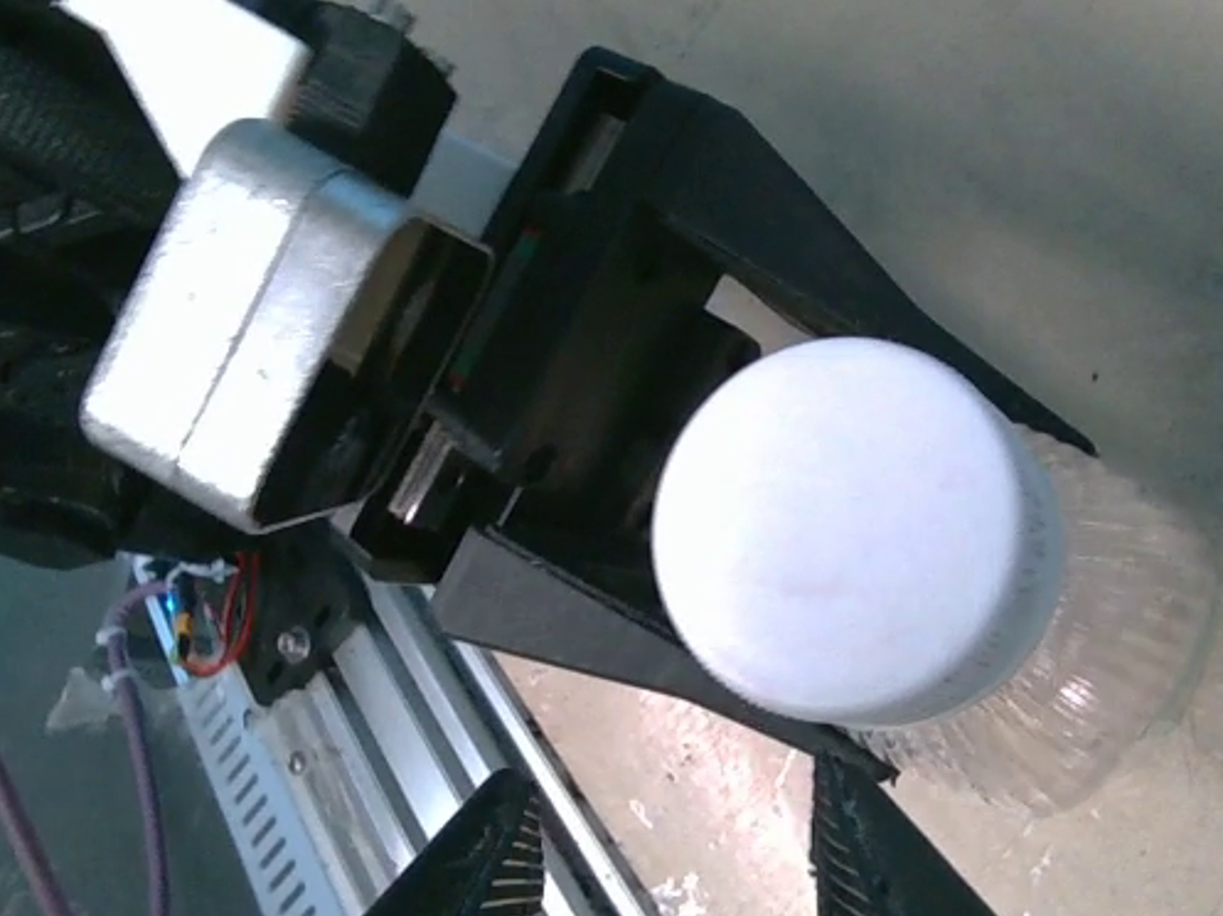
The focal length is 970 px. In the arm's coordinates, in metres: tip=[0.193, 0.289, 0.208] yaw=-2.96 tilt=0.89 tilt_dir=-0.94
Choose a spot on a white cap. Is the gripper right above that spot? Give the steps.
White cap: pixel (860, 535)
Spot straight below the gripper: (1030, 789)
Gap right in the image ≈ 0.021 m (measured in the arm's xy plane; from this camera angle, the point appears left of the landing spot)
Gap up in the image ≈ 0.026 m
Image right, in the arm's axes = (cos(yaw), sin(yaw)) = (cos(-2.96), sin(-2.96)) = (-0.984, -0.181)
Image up, in the arm's axes = (-sin(yaw), cos(yaw)) = (0.181, -0.984)
Move = gap right × image right + gap up × image up = 0.021 × (-0.984, -0.181) + 0.026 × (0.181, -0.984) = (-0.016, -0.029) m
Target = tip + move = (0.193, 0.289) + (-0.016, -0.029) = (0.177, 0.260) m
Distance to move = √((-0.016)² + (-0.029)²) = 0.033 m
Lined up (within 0.02 m)? 0.033 ≥ 0.02, so no
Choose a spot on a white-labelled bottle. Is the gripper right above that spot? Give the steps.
White-labelled bottle: pixel (909, 572)
Spot straight below the gripper: (1030, 789)
Gap right in the image ≈ 0.025 m (measured in the arm's xy plane; from this camera angle, the point appears left of the landing spot)
Gap up in the image ≈ 0.022 m
Image right, in the arm's axes = (cos(yaw), sin(yaw)) = (cos(-2.96), sin(-2.96)) = (-0.984, -0.181)
Image up, in the arm's axes = (-sin(yaw), cos(yaw)) = (0.181, -0.984)
Move = gap right × image right + gap up × image up = 0.025 × (-0.984, -0.181) + 0.022 × (0.181, -0.984) = (-0.021, -0.026) m
Target = tip + move = (0.193, 0.289) + (-0.021, -0.026) = (0.172, 0.263) m
Distance to move = √((-0.021)² + (-0.026)²) = 0.033 m
Lined up (within 0.02 m)? 0.033 ≥ 0.02, so no
